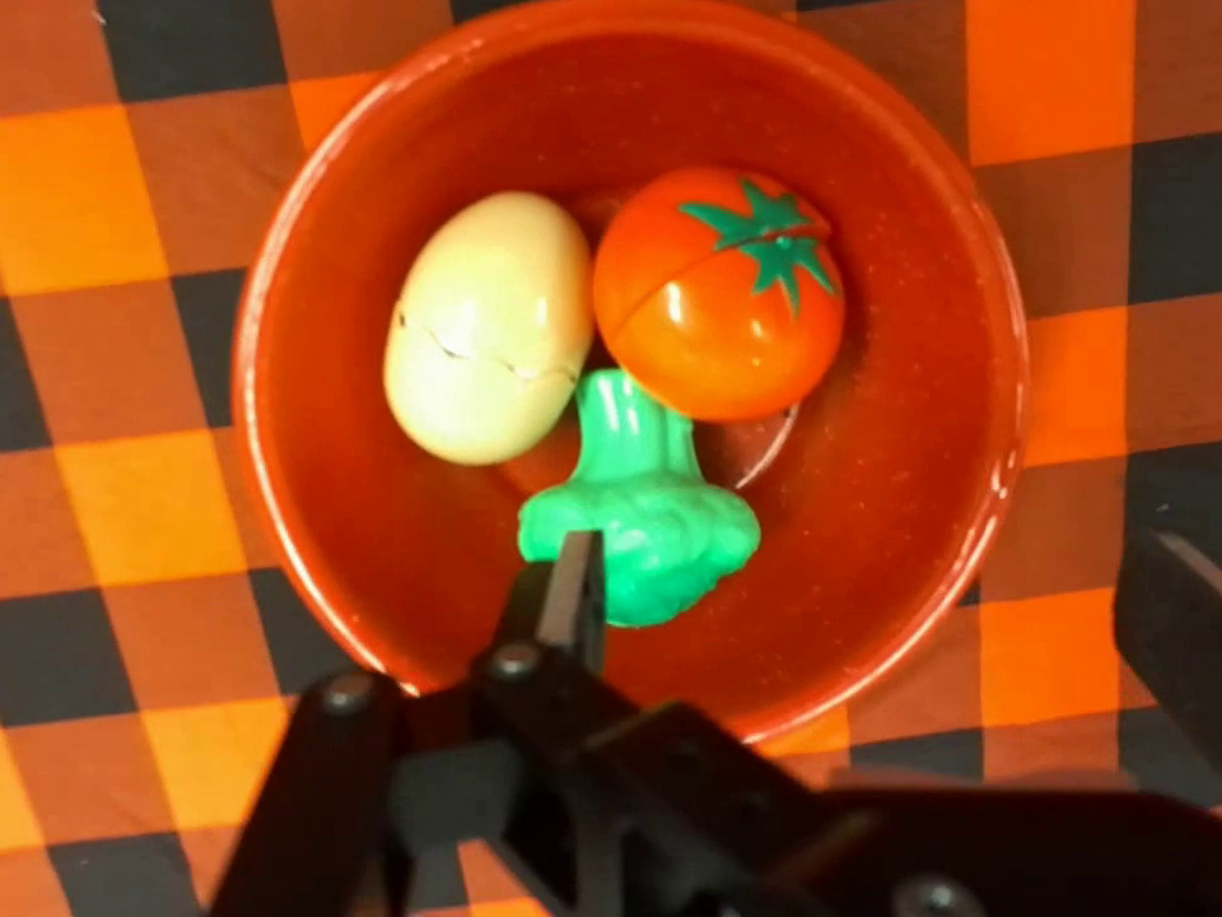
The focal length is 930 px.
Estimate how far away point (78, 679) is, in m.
0.269
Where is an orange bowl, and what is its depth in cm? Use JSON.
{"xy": [569, 97], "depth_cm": 20.1}
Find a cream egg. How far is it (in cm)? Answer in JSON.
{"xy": [490, 335], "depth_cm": 20.4}
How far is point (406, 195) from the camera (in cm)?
20.5
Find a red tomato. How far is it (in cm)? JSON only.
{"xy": [716, 271], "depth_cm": 18.9}
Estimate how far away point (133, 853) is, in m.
0.286
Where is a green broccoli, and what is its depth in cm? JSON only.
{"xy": [676, 526], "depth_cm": 20.6}
